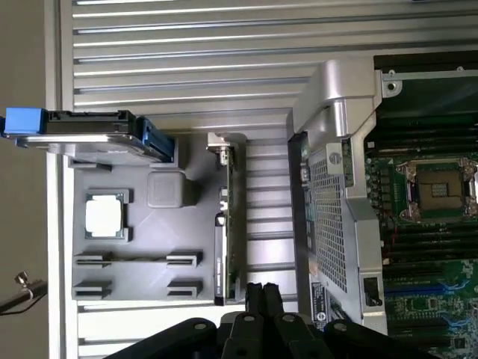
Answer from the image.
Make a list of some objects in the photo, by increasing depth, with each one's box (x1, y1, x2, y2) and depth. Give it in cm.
- CPU processor: [84, 188, 131, 244]; 35.5 cm
- green motherboard: [364, 115, 478, 359]; 35.6 cm
- open computer server chassis: [288, 52, 478, 358]; 35.8 cm
- gray plastic tray: [72, 134, 226, 300]; 36.8 cm

